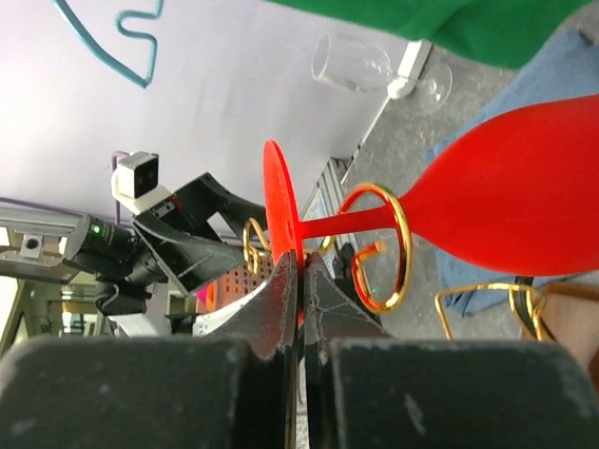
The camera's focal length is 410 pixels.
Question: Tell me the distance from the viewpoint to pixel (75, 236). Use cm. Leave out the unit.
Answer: 48.0

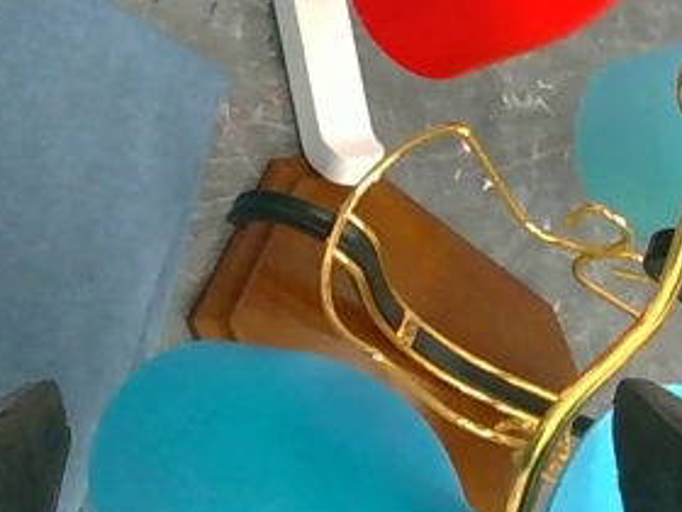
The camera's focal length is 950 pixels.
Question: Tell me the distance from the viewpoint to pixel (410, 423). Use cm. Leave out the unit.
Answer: 24.9

